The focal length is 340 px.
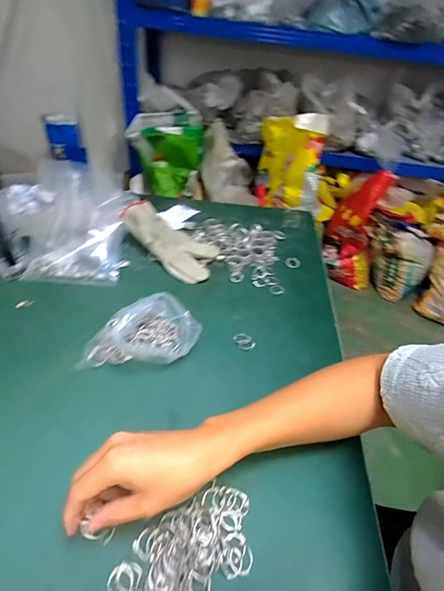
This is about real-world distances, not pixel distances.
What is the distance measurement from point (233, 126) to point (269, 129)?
33.2 centimetres

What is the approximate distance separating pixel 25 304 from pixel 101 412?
0.22 m

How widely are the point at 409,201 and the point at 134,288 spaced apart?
1716 millimetres

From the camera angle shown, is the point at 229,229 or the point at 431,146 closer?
the point at 229,229

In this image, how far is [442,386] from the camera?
0.26 meters

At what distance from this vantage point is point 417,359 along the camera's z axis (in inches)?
11.85

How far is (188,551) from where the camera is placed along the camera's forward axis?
0.936ft

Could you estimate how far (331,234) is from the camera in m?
1.71

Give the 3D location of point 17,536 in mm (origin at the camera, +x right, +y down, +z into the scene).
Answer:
(-178, 210, 296)

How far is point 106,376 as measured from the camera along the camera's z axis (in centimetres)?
41.6

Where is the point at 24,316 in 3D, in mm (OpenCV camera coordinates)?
(-278, 29, 478)

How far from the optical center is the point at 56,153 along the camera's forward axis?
5.800 feet

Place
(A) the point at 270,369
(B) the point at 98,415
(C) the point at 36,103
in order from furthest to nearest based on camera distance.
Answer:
(C) the point at 36,103
(A) the point at 270,369
(B) the point at 98,415

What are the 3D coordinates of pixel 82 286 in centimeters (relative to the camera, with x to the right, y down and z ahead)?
(-22.0, -1.5, 53.4)

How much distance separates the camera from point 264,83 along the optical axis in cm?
150.4

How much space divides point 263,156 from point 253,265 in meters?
1.10

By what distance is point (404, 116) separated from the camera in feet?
5.28

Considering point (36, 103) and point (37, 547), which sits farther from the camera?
point (36, 103)

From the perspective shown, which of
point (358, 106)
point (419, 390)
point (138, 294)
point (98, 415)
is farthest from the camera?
point (358, 106)

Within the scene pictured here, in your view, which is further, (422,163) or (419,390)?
(422,163)

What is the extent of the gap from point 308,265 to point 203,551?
45.7cm

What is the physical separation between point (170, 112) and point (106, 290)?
128.6 centimetres

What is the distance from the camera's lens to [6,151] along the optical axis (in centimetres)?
206.9
